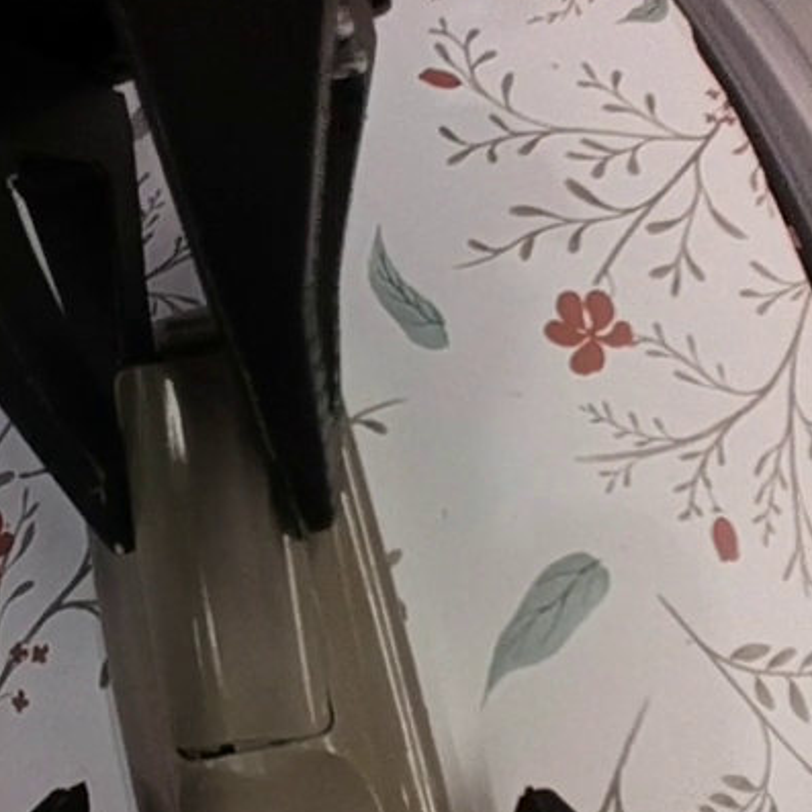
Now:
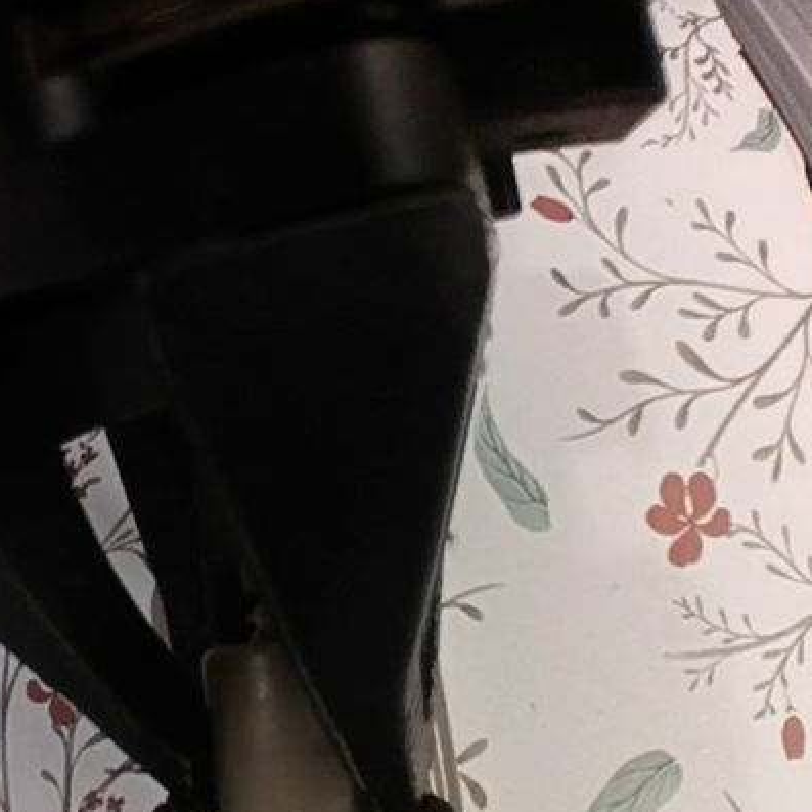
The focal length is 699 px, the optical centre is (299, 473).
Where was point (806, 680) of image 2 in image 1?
[731, 481]
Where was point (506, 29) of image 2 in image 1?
moved
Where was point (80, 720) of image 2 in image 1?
[5, 575]
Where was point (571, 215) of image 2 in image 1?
[459, 82]
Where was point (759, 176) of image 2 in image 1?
[646, 42]
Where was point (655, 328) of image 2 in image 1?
[544, 169]
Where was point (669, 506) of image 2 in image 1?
[568, 320]
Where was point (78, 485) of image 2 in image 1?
hidden
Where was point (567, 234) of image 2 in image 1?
[455, 97]
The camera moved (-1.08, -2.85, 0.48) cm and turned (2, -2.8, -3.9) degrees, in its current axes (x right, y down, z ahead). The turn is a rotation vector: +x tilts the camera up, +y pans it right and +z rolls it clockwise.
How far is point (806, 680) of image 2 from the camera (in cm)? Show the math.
Same point in image 1: (731, 481)
Lens distortion: too large to triangulate
Depth ≈ 10.6 cm
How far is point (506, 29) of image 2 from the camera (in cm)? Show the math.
Same point in image 1: it moved, so can't triangulate
Depth ≈ 3.9 cm
